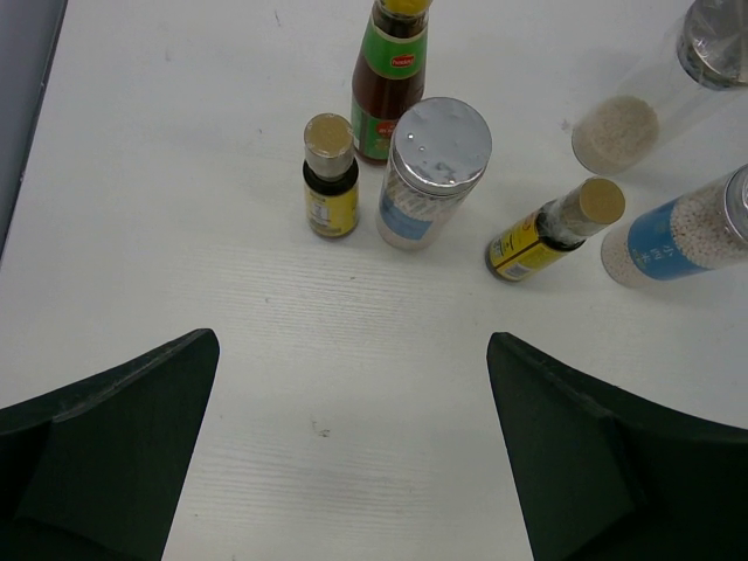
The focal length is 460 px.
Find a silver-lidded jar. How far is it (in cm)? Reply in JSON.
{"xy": [440, 151], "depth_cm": 25.5}
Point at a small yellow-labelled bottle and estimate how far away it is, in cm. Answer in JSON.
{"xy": [331, 168], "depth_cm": 26.4}
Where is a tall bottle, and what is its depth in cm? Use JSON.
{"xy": [390, 67], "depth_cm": 27.7}
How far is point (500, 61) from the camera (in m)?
0.433
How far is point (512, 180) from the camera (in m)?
0.414
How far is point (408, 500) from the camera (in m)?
0.364
